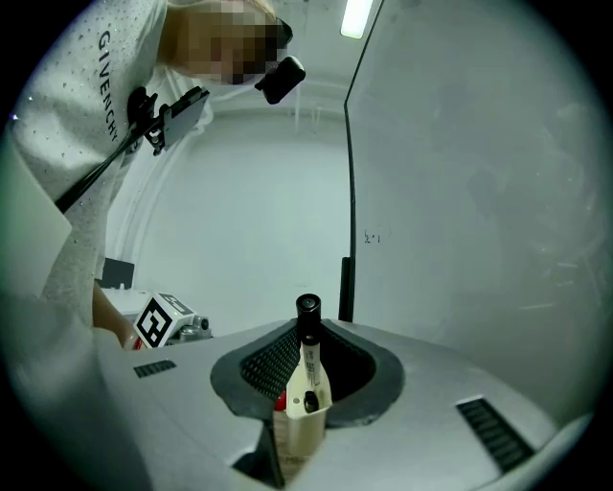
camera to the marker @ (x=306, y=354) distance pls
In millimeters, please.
From the lens, the marker @ (x=306, y=354) is about 106 millimeters away.
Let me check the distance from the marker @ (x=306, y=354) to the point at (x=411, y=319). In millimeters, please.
The 3D distance between the marker @ (x=306, y=354) and the point at (x=411, y=319) comes to 104 millimeters.
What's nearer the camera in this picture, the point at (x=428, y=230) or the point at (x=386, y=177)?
Depth-wise, of the point at (x=428, y=230) and the point at (x=386, y=177), the nearer is the point at (x=428, y=230).
